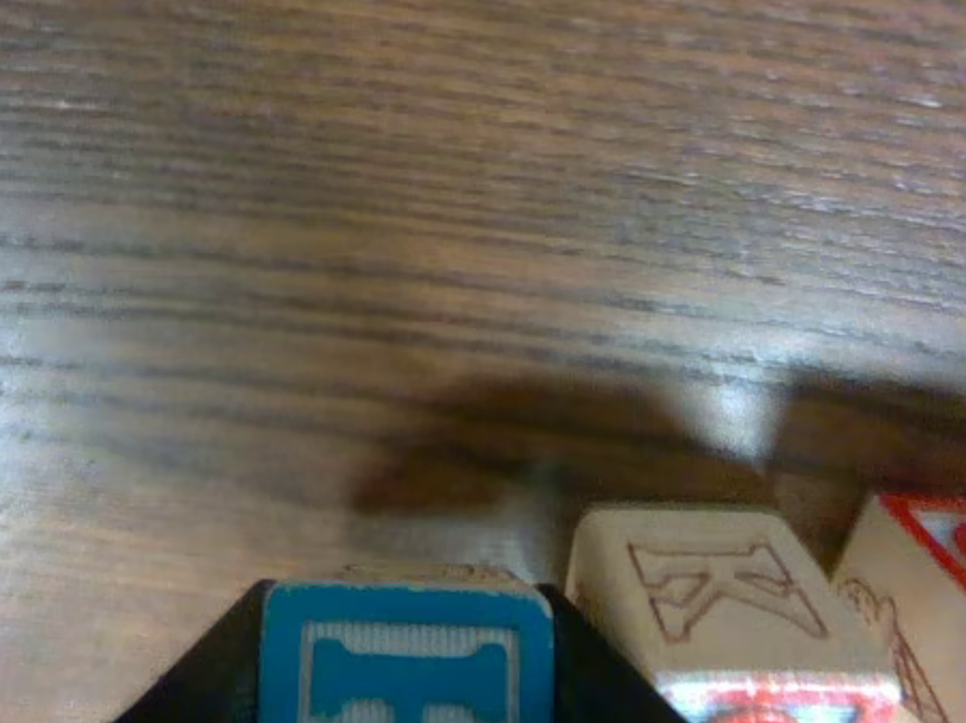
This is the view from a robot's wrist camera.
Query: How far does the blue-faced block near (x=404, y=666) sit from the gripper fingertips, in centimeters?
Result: 2.4 cm
